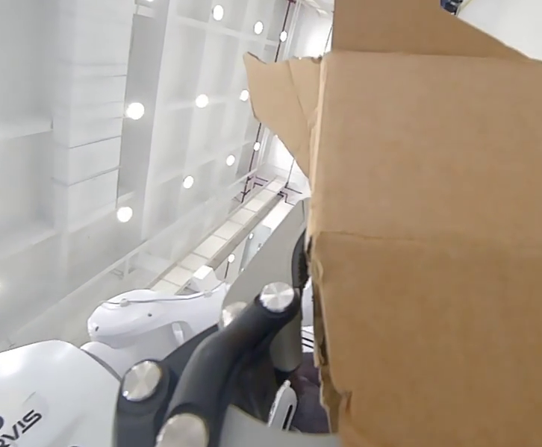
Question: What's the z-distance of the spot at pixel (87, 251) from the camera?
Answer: 16 feet.

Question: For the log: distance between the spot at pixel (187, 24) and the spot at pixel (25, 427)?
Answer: 18 feet.

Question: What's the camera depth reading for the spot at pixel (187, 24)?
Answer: 16 feet.

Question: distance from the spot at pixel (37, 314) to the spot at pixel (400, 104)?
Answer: 17 feet.

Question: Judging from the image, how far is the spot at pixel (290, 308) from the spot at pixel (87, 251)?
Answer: 18 feet.

